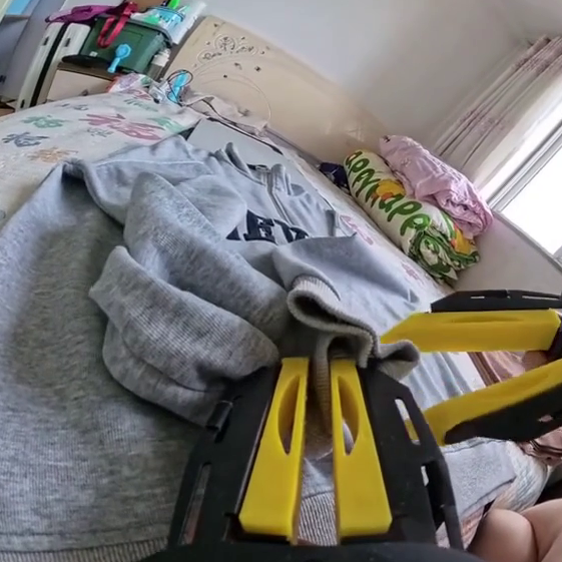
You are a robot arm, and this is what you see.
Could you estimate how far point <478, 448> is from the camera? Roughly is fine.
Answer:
28 cm.
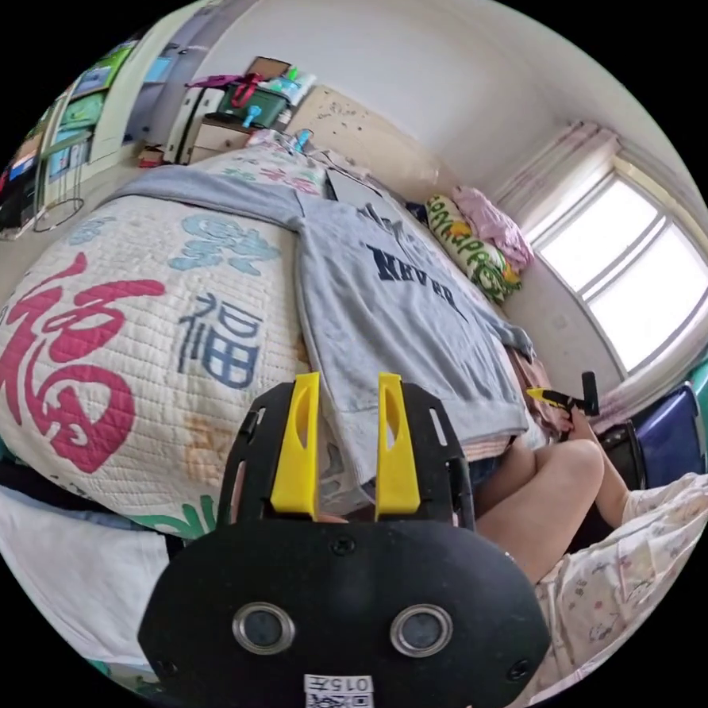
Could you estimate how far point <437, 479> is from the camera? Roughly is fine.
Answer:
6 cm.
